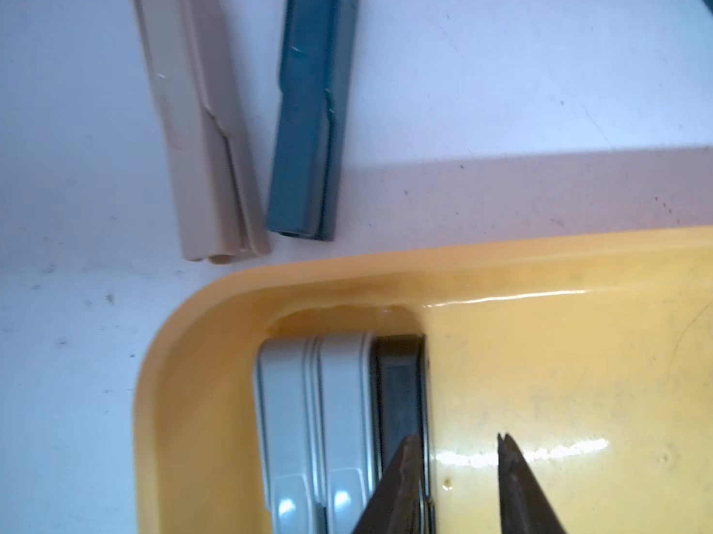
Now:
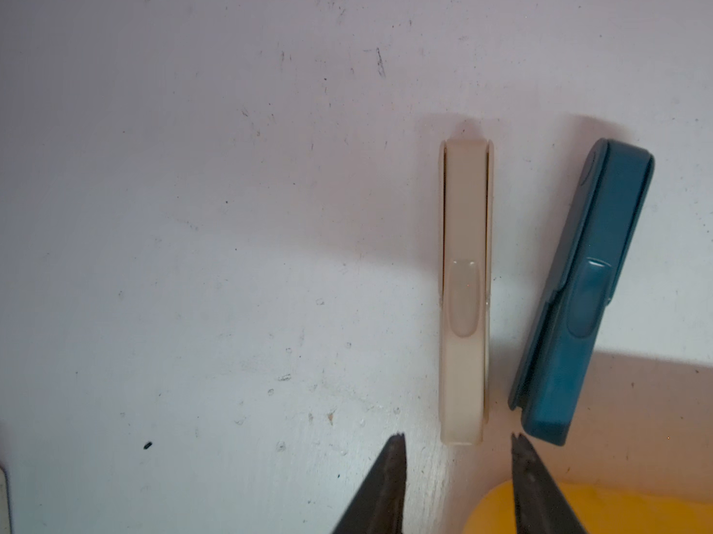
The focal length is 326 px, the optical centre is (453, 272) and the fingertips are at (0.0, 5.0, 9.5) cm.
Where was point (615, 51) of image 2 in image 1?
out of view
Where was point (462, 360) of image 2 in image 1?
[186, 171]
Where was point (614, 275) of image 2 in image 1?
[328, 60]
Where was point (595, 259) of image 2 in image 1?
[300, 45]
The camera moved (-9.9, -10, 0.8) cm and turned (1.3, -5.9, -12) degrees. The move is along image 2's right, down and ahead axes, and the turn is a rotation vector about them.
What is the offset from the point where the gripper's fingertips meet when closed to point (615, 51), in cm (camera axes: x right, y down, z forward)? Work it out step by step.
In image 1: out of view, so can't triangulate
Depth by eye ≈ 18.2 cm
Right of the camera ≈ 9.1 cm
Down from the camera ≈ -11.6 cm
Offset = (right, down, depth) - fingertips = (9.1, -11.6, 18.2) - (0.0, 5.0, 9.5) = (9.1, -16.6, 8.7) cm
Would closing now pinch that exact spot? no
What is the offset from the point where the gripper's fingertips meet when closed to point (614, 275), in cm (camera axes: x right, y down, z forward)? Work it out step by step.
In image 1: (328, 60)
Lens distortion: small
Corrected for the turn = (328, 60) rotated by (-1.3, 5.9, 12) degrees = (410, 59)
Shift in y = 59 - 275 = -216 px
Pixels from centre = 59 - 272 = -213 px
Depth = (focal length × move down - pixels from centre × move ahead) / shift = (326 × (-10) - (-213) × 0.8) / (-216) = (-3260 - (-170.4)) / (-216) = -3089.6 / (-216) = 14.3 cm
Right of the camera = (x - centre x) × depth / focal length = (614 - 453) × 14.3 / 326 = 7.1 cm
Down from the camera = (y - centre y) × depth / focal length = (275 - 272) × 14.3 / 326 = 0.1 cm
Offset = (right, down, depth) - fingertips = (7.1, 0.1, 14.3) - (0.0, 5.0, 9.5) = (7.1, -4.9, 4.8) cm
Would closing now pinch that exact spot? no
